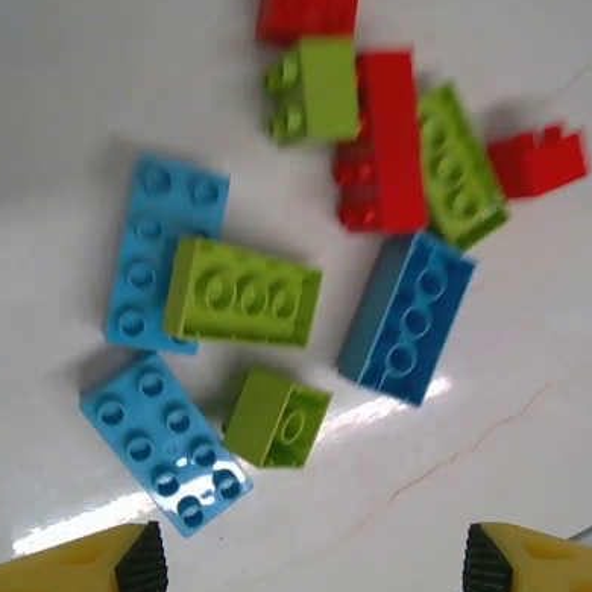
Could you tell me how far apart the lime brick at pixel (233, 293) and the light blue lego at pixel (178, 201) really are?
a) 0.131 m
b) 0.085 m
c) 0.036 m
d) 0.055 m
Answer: c) 0.036 m
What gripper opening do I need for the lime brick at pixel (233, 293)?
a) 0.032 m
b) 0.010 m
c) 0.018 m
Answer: a) 0.032 m
